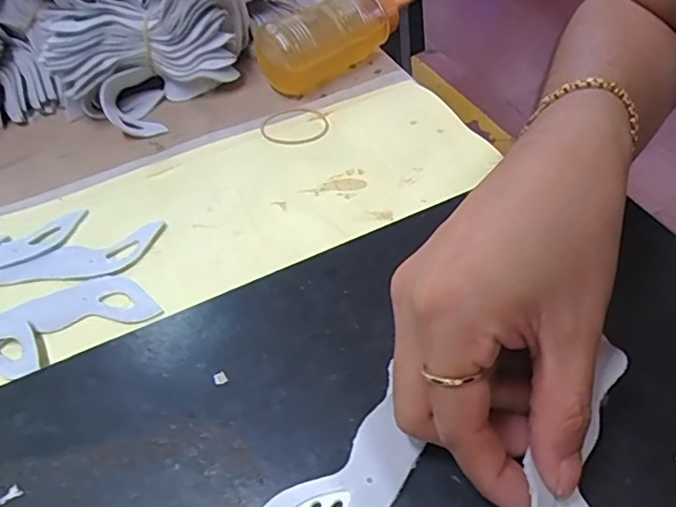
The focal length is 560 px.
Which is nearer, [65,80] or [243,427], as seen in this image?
[243,427]

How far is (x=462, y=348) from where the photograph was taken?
0.167 metres

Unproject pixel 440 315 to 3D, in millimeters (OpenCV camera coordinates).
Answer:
(31, 19, 168)

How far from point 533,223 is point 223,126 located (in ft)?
0.934

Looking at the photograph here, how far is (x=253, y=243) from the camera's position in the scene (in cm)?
32.5

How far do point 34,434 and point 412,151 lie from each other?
25.4 centimetres

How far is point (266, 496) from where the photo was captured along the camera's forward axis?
0.668 feet

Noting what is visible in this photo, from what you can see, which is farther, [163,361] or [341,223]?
[341,223]

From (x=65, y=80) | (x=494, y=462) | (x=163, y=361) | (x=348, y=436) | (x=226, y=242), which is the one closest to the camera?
(x=494, y=462)

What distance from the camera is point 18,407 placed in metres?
0.243

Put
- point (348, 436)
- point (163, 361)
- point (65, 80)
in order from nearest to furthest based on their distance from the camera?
point (348, 436) → point (163, 361) → point (65, 80)

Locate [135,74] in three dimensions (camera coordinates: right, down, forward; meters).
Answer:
(-0.147, -0.130, 0.424)

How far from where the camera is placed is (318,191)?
1.142 ft

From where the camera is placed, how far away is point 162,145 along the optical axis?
1.314ft

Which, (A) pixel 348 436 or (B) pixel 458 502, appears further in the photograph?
(A) pixel 348 436

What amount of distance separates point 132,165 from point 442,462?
0.288 meters

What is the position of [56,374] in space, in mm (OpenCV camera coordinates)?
(-121, 52, 253)

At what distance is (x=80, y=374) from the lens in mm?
253

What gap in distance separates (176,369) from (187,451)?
0.124ft

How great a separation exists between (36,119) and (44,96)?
0.018 m

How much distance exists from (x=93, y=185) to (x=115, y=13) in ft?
0.426

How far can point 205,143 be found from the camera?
39.5 centimetres

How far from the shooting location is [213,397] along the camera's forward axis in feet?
0.770
